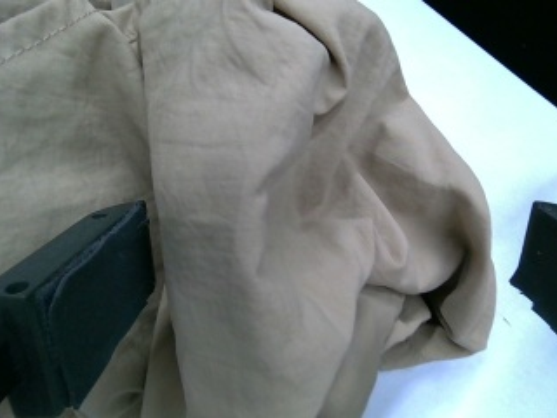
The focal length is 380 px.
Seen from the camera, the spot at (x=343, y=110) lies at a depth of 0.117 m.
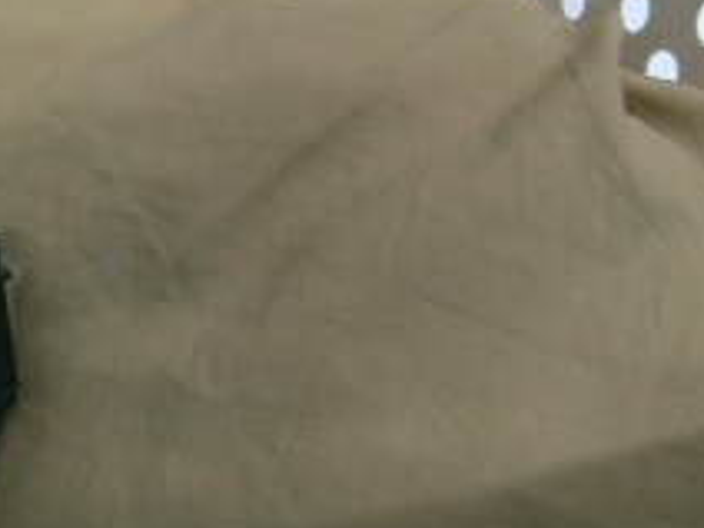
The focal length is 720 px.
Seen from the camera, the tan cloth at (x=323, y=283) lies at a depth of 0.083 m.
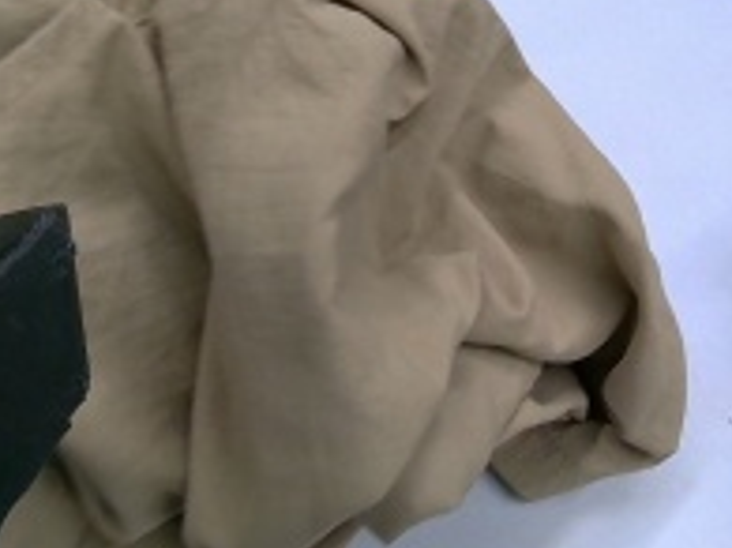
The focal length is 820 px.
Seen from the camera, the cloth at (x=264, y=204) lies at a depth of 0.146 m.
